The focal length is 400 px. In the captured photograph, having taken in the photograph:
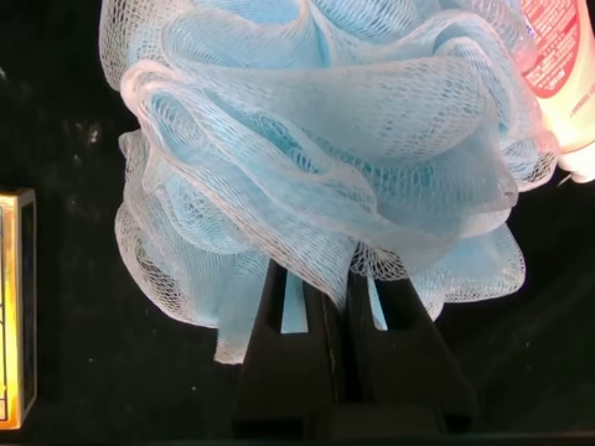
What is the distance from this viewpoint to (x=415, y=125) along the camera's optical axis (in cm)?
8.6

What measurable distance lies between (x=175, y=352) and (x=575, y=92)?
0.210 metres

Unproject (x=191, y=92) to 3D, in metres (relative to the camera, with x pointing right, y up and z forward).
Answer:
(-0.023, 0.028, 0.085)

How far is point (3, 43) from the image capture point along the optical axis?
13.8 cm

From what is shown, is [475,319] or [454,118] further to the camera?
[475,319]

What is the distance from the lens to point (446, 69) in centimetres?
8.4

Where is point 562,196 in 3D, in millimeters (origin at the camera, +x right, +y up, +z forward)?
(141, 14, 214)

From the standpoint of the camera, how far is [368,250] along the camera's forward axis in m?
0.090

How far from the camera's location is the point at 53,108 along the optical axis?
5.81 inches

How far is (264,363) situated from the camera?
69 millimetres

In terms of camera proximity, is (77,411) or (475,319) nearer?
(77,411)

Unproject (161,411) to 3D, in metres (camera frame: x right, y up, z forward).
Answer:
(-0.065, -0.091, 0.191)

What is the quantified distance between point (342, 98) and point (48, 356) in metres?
0.170

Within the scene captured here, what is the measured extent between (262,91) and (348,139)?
0.069 ft

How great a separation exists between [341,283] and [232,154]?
3.6 centimetres

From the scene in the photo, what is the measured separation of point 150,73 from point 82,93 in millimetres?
77

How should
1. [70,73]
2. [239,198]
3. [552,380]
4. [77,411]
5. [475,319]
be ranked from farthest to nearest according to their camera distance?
[552,380] > [475,319] > [77,411] > [70,73] > [239,198]

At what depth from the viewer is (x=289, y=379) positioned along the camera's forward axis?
6.7 centimetres

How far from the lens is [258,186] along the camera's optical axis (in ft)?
0.278

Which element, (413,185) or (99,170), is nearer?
(413,185)

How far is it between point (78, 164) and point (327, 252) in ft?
0.389

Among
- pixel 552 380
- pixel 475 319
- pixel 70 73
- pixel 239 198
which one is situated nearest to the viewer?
pixel 239 198

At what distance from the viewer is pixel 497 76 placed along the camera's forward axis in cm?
9.5
